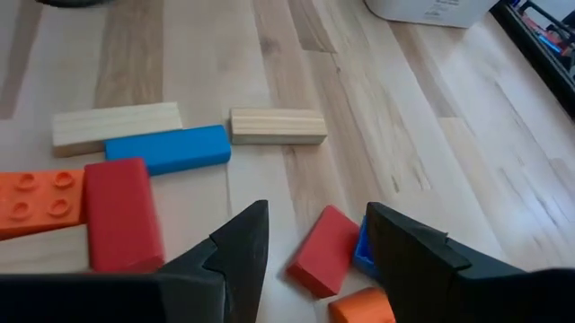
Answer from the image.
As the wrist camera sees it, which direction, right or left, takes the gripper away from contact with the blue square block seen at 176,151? Right.
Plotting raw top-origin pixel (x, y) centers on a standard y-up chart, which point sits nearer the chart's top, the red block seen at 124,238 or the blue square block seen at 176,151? The red block.
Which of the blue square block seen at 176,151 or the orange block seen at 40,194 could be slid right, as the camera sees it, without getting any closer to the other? The blue square block.
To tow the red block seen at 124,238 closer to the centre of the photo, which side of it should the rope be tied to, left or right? Right.
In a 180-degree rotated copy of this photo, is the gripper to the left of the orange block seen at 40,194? Yes.
